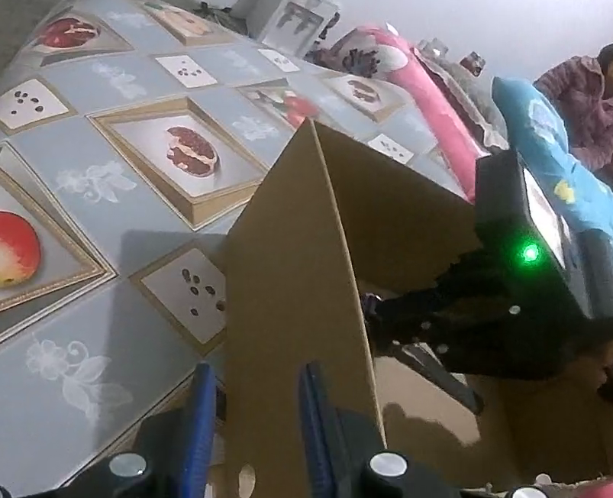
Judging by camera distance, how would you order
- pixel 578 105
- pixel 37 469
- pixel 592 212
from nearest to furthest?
pixel 37 469 < pixel 592 212 < pixel 578 105

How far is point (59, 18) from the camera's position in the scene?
1.346ft

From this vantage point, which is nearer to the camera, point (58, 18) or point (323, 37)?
point (58, 18)

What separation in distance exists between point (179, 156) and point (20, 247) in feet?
0.543

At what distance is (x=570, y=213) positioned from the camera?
815mm

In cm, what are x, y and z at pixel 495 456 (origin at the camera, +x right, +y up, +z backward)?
(16.8, -17.7, -35.6)

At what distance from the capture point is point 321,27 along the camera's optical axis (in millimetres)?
1988

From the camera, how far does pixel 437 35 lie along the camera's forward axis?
232.2cm

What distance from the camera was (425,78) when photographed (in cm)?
88.7

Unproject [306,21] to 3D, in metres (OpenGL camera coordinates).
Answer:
(0.019, 1.025, -1.945)

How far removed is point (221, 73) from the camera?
504 mm

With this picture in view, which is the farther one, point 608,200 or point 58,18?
point 608,200

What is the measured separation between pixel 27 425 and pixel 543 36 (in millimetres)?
3108

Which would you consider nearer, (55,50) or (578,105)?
(55,50)

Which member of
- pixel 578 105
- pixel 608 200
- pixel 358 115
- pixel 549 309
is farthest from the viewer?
pixel 578 105

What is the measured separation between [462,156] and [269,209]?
0.546 meters

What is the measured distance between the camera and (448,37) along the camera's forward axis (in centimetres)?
234.0

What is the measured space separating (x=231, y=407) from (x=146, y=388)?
0.047 meters

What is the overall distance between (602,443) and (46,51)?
1.943 feet

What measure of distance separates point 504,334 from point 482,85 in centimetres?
86.5

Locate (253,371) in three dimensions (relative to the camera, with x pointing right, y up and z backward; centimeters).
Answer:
(-2.7, -6.3, -23.6)

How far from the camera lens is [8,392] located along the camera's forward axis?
0.179 m

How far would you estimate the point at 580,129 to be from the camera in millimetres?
1763
